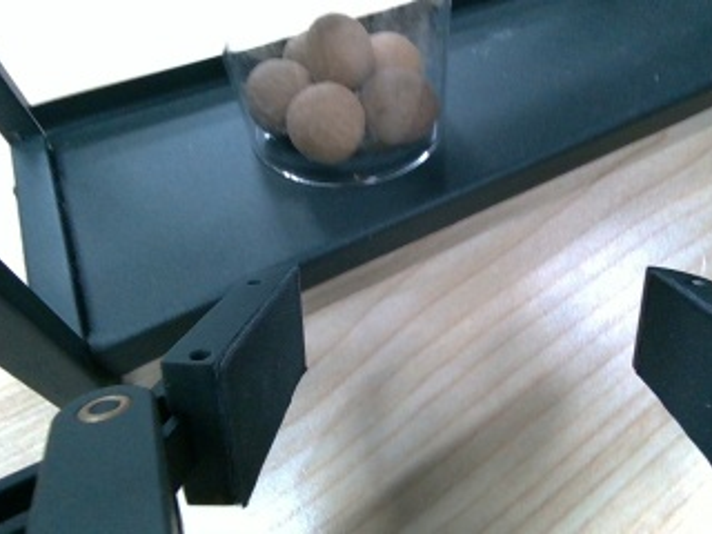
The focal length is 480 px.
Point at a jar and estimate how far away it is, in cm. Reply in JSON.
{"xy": [337, 83], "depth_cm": 12.3}
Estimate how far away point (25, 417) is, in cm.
11.8
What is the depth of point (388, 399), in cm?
12.2
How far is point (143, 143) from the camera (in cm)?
15.6
